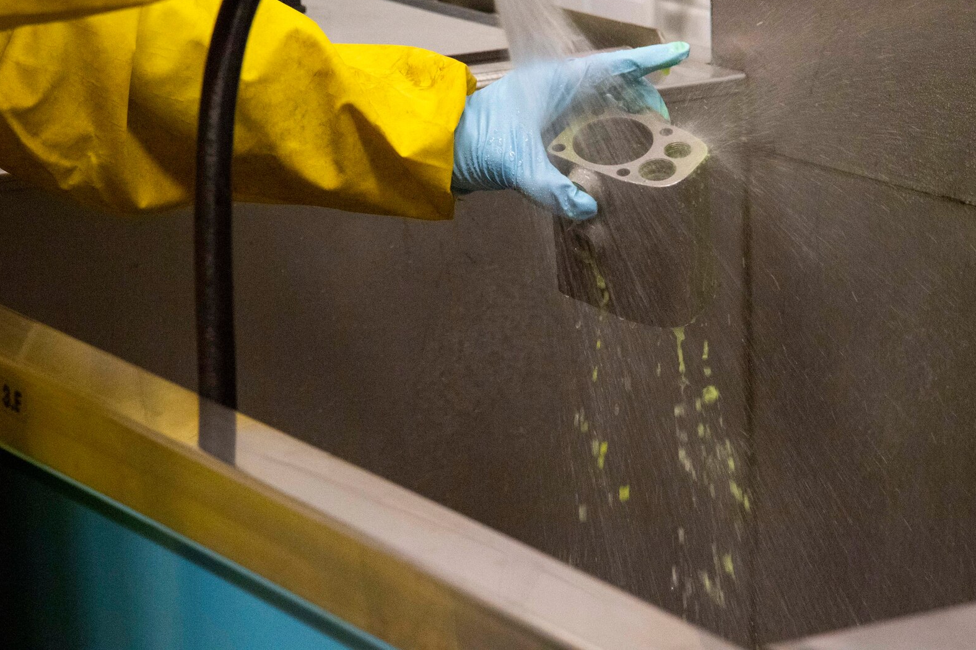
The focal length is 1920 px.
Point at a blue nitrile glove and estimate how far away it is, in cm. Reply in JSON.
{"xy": [540, 103], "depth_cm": 150.5}
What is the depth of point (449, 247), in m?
1.750
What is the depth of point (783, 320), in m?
1.720
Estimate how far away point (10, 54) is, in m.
1.297
